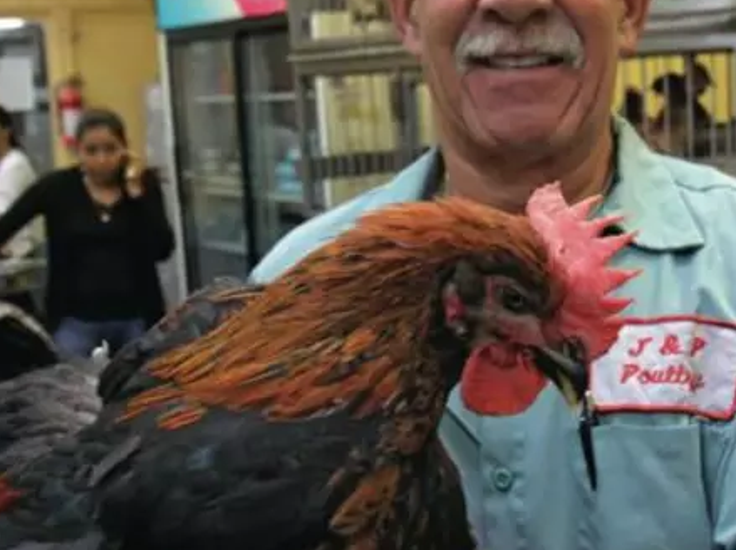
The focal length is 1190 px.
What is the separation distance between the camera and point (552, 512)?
1200 mm

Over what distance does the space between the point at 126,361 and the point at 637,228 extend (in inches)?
21.0

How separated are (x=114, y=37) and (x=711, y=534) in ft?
23.9

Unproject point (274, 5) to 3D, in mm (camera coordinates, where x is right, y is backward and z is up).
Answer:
(-455, -5711, 1304)

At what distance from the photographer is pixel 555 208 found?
1.04 metres

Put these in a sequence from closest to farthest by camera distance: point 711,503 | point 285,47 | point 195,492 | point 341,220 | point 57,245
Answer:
point 195,492
point 711,503
point 341,220
point 57,245
point 285,47

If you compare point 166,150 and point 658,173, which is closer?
point 658,173

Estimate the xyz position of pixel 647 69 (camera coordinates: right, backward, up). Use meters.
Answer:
(0.77, -3.27, 0.57)

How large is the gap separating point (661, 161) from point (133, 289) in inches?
136

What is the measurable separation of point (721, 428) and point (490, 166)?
0.37m

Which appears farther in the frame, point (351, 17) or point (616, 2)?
point (351, 17)

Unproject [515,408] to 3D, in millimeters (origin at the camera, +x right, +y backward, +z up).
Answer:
(126, -1025, -114)

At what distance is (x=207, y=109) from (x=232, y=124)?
0.33m

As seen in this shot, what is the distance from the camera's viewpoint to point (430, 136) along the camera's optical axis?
3890 mm

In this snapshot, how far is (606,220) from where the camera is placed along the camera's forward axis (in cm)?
103

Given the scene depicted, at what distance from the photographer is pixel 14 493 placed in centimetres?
115

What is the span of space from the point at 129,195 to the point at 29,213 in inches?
15.3

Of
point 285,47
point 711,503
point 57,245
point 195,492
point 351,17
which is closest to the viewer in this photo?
point 195,492

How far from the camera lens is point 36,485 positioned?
1139mm

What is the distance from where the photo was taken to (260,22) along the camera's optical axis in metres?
6.02

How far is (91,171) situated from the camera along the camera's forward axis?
4554 millimetres

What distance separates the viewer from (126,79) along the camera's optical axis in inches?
316

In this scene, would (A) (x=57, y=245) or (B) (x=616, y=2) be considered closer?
(B) (x=616, y=2)
